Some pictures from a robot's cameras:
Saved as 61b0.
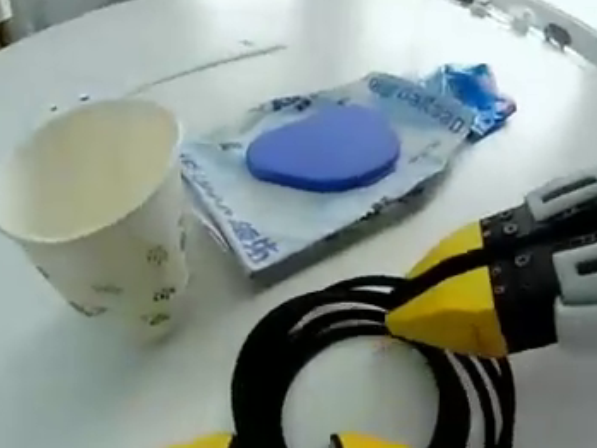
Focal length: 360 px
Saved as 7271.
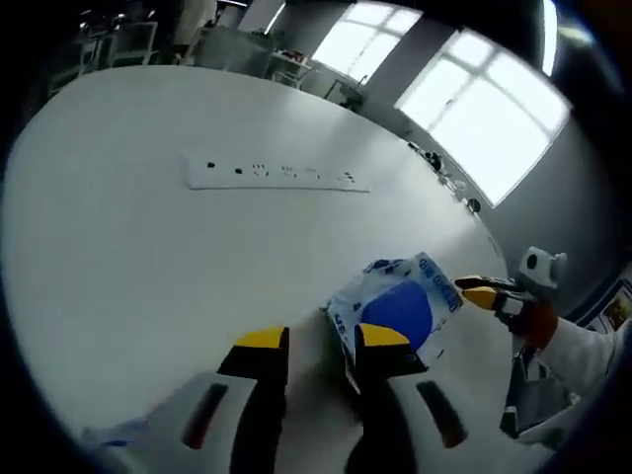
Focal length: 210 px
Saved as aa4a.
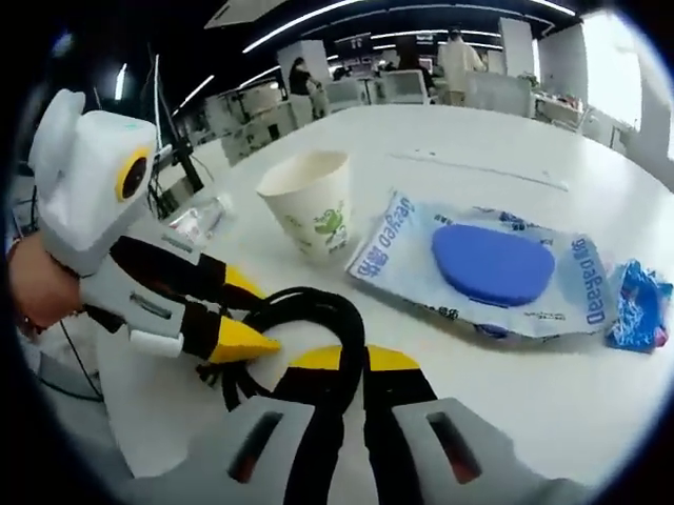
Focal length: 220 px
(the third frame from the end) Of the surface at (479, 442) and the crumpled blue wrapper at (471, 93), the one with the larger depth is the crumpled blue wrapper at (471, 93).
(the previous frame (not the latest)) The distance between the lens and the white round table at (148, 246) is 11.6 centimeters.
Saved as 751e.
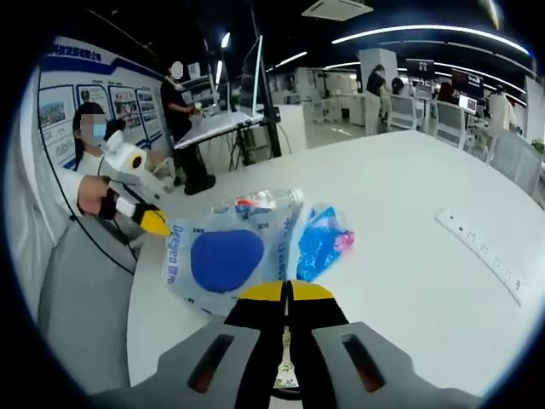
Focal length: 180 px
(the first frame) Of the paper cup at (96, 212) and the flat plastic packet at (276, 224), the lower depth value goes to the paper cup.
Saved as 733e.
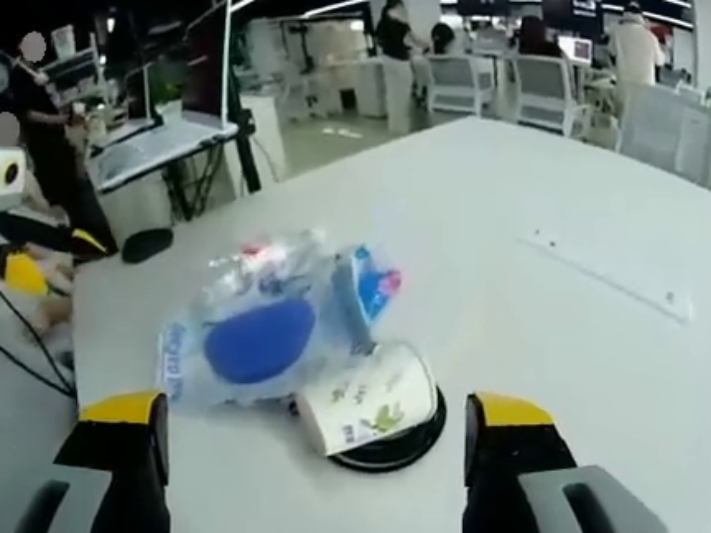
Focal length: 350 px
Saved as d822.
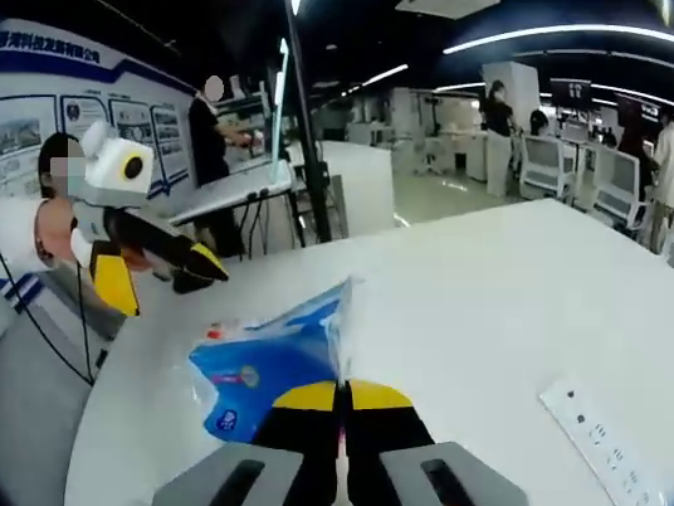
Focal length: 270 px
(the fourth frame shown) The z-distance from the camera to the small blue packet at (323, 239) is 24.9 centimeters.
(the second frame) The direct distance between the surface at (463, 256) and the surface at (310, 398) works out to 52.4 centimeters.
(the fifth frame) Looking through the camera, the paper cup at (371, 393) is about 21.1 centimeters away.
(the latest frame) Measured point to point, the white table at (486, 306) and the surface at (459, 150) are 439.6 centimeters apart.
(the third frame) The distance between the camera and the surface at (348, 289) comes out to 16.8 centimeters.
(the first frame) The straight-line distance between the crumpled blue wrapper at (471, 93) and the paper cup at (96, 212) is 34.8 centimeters.
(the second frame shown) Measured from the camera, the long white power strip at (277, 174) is 25.1 centimeters away.
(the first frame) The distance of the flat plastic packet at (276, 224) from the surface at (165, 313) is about 7.3 centimeters.
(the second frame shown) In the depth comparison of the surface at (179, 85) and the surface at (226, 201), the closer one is the surface at (226, 201).
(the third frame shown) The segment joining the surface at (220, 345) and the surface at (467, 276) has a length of 16.0 centimeters.
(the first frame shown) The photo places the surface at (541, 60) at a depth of 65.3 centimeters.
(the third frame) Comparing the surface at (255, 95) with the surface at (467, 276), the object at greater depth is the surface at (255, 95).
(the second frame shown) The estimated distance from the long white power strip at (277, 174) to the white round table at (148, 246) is 17.6 centimeters.
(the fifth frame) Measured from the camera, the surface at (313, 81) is 427.5 centimeters away.
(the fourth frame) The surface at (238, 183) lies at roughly 47.0 centimeters from the camera.
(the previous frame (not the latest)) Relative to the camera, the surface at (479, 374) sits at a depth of 29.1 centimeters.
